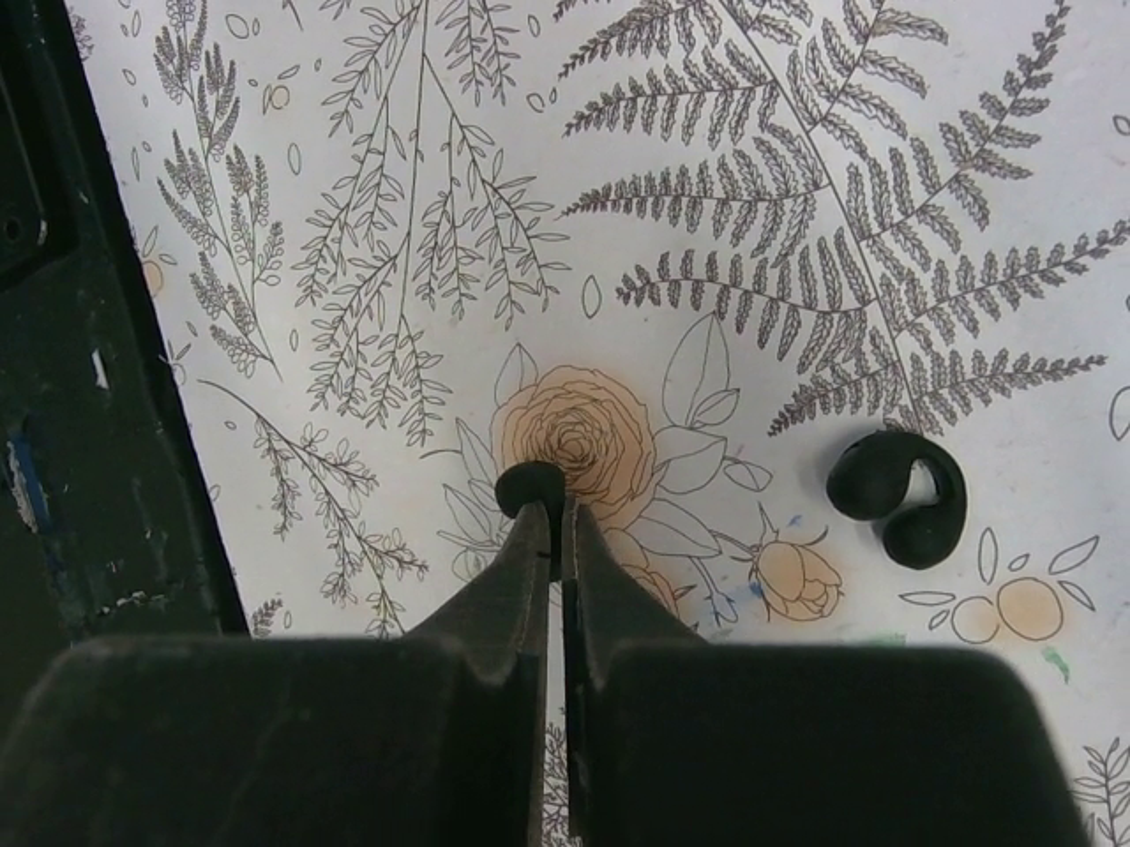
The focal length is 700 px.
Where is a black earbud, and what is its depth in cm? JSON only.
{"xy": [869, 480], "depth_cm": 13.1}
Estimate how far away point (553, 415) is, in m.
0.164
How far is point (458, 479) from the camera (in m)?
0.175
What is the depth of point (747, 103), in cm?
14.3
